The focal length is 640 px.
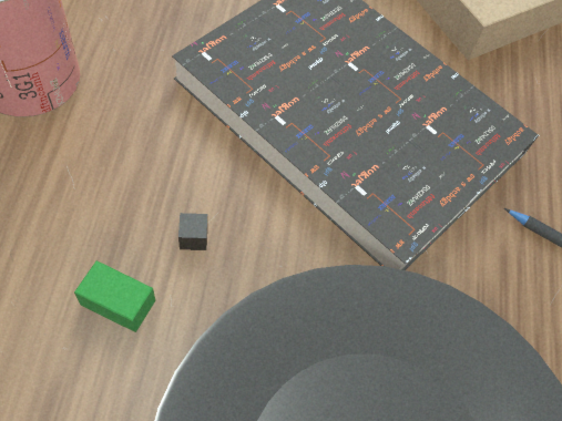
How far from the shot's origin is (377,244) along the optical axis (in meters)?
0.42

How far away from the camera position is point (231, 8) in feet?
1.76

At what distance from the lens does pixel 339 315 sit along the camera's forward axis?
39.7cm

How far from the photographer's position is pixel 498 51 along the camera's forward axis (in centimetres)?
54.1

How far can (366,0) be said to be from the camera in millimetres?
556

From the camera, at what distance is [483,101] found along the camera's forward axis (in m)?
0.48

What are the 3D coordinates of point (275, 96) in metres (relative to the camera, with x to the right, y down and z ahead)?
(-0.004, -0.081, 0.462)

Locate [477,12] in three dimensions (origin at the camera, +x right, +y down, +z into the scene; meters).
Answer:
(0.153, -0.154, 0.506)

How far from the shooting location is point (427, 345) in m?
0.40

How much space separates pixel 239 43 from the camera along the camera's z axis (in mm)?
484

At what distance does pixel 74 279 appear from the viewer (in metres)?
0.41

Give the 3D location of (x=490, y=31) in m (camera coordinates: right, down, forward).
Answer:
(0.165, -0.141, 0.511)
